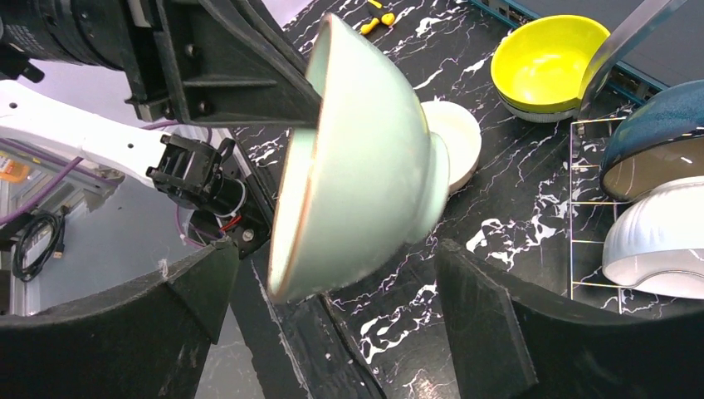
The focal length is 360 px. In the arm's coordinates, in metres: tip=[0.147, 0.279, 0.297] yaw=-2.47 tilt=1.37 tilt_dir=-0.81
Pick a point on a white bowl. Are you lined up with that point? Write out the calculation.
White bowl: pixel (653, 245)
Going straight down, the gripper lands at: (453, 330)
Gap right in the picture ≈ 0.154 m
Gap up in the picture ≈ 0.025 m
Picture right, in the arm's axes = (cos(yaw), sin(yaw)) = (cos(-2.47), sin(-2.47)) = (-0.783, -0.622)
Picture up, in the arm's axes = (-sin(yaw), cos(yaw)) = (0.622, -0.783)
Move = gap right × picture right + gap up × picture up = 0.154 × (-0.783, -0.622) + 0.025 × (0.622, -0.783) = (-0.105, -0.115) m
Target = tip + move = (0.147, 0.279) + (-0.105, -0.115) = (0.042, 0.164) m
Length of the move = √((-0.105)² + (-0.115)²) = 0.156 m
Lined up (within 0.02 m)? 0.156 ≥ 0.02, so no
